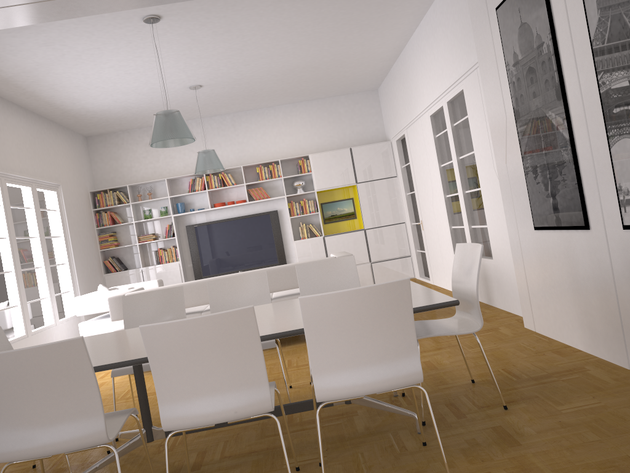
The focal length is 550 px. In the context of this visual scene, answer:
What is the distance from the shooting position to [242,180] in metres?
9.86

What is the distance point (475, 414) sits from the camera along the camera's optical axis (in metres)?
3.09

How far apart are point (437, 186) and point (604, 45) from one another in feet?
14.2

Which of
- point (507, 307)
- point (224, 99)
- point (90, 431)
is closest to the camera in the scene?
point (90, 431)

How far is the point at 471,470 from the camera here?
8.05 feet

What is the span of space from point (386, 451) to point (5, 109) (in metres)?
6.52

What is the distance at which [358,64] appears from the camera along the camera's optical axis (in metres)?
8.23

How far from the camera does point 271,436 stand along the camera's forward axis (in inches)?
130

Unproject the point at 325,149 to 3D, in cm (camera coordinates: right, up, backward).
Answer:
(20, 138, -1003)

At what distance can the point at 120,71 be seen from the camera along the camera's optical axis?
6.72 meters

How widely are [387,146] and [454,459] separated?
756cm

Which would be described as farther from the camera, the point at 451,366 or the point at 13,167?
the point at 13,167

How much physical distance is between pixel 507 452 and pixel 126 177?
8.68 m

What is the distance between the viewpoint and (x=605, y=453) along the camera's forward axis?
240cm

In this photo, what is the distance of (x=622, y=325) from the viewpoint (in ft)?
11.0

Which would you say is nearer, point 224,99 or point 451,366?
point 451,366

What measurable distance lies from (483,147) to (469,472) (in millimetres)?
3736

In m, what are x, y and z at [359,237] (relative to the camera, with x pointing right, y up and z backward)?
(0.79, -0.22, -9.65)

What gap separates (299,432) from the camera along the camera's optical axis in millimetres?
3276

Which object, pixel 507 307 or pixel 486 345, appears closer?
pixel 486 345

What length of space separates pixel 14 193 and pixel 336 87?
5262 millimetres

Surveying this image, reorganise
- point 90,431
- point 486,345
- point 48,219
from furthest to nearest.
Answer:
point 48,219, point 486,345, point 90,431

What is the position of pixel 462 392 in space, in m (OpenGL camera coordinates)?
(0.94, -1.07, -3.48)
